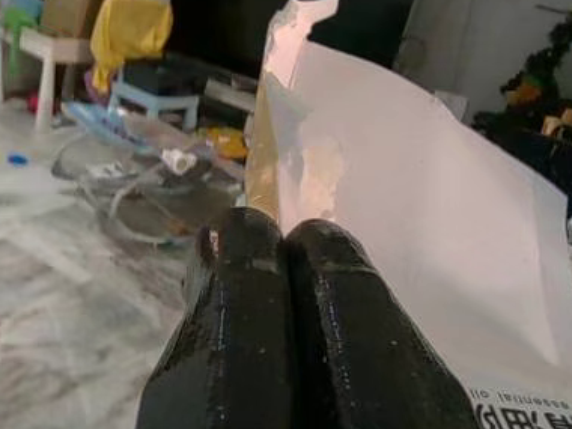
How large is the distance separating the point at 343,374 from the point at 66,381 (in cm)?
134.0

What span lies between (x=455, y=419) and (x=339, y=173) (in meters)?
0.079

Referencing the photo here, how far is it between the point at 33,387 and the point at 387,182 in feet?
4.157

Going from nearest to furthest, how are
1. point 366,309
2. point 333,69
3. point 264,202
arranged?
1. point 366,309
2. point 264,202
3. point 333,69

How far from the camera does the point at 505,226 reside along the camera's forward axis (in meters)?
0.175

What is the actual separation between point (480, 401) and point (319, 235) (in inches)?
2.29

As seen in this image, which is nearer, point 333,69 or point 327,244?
point 327,244

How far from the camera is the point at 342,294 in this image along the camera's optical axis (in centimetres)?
7.1

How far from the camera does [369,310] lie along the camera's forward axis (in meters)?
0.069

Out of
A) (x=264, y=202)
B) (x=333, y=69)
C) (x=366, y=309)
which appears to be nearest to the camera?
(x=366, y=309)

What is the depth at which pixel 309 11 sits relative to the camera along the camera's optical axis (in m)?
0.149

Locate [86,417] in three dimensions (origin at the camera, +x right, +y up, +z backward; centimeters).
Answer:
(-39.9, -40.5, -120.7)

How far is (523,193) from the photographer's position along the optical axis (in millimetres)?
186

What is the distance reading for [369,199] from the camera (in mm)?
145

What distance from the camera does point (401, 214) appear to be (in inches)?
5.94

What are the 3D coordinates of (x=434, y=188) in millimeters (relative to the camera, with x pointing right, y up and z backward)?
(38, 7, -162)

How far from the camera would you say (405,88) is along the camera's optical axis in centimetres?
17.1

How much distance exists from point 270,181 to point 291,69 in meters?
0.032

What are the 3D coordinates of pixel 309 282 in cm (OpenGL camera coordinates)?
(0.3, -0.8, -7.4)

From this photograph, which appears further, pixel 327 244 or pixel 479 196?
pixel 479 196

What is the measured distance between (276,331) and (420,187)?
100 mm

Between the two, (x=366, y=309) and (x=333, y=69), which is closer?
(x=366, y=309)

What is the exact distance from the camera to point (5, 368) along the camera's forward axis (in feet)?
4.135
